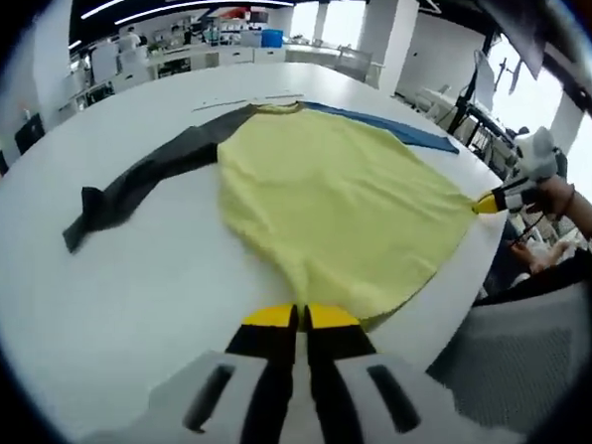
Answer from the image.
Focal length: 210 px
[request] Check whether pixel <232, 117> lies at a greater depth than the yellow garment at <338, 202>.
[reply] Yes.
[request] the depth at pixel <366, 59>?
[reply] 202.9 centimetres.
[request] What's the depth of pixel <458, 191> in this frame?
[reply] 29.8 centimetres.
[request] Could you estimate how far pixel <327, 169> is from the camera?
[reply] 27.4 centimetres.
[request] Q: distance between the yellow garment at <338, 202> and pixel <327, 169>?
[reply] 6.2 centimetres.
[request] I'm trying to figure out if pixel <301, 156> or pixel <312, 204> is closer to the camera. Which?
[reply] Pixel <312, 204>.
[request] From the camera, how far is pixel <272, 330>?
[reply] 8.9 centimetres.
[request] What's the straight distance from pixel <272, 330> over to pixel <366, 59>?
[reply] 307.3 centimetres.
